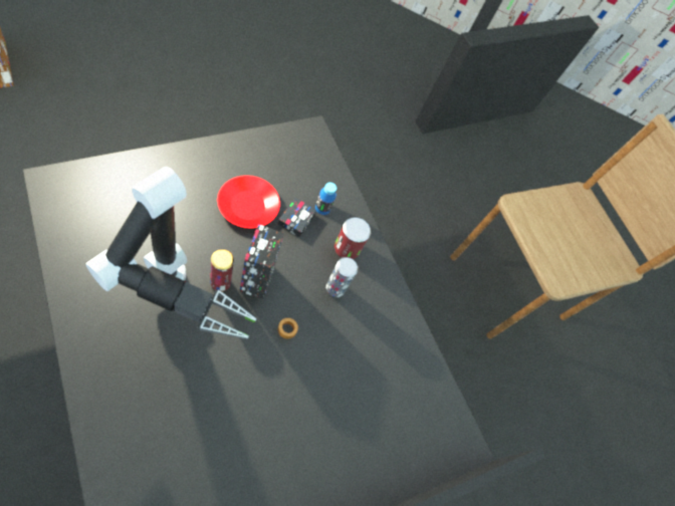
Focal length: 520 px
Find the distance between the bottle at pixel (325, 199) and the camera. Reply in plain English.
=> Measured from the camera, the bottle at pixel (325, 199) is 1.44 meters away.
The box at pixel (296, 217) — depth? Reply in plain English.
=> The box at pixel (296, 217) appears at a camera distance of 1.44 meters.
what is distance of the can at pixel (342, 277) to the camera
Reply in plain English.
=> Looking through the camera, the can at pixel (342, 277) is about 1.28 meters away.
How far is the spot at pixel (246, 188) from where the picture was taken? Reply in plain English.
=> The distance between the camera and the spot at pixel (246, 188) comes out to 1.47 meters.
